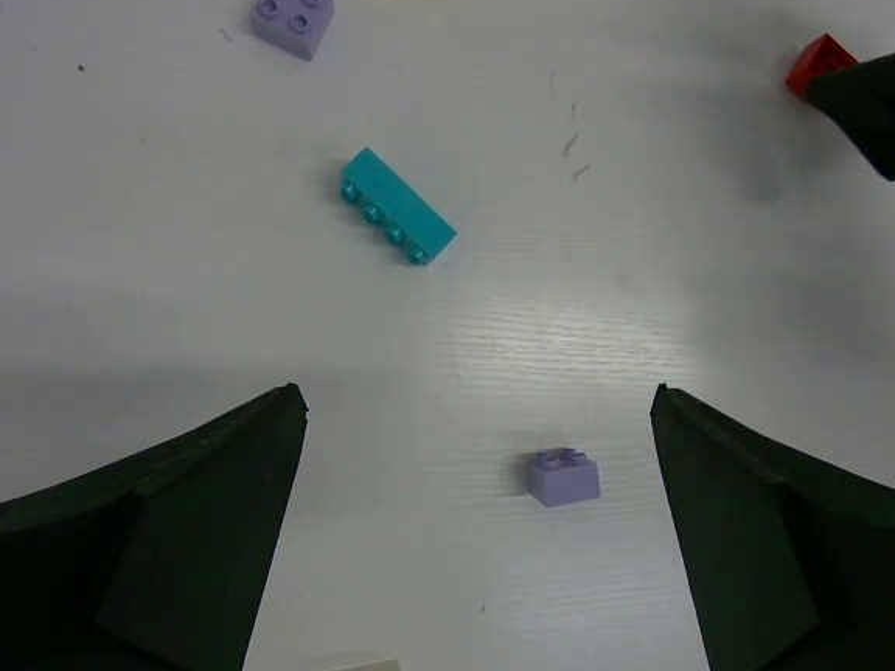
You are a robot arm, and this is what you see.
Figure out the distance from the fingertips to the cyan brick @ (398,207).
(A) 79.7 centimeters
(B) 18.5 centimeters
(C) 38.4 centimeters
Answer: B
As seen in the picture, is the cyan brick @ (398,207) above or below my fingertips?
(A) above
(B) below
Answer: A
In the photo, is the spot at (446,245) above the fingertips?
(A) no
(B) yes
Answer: B
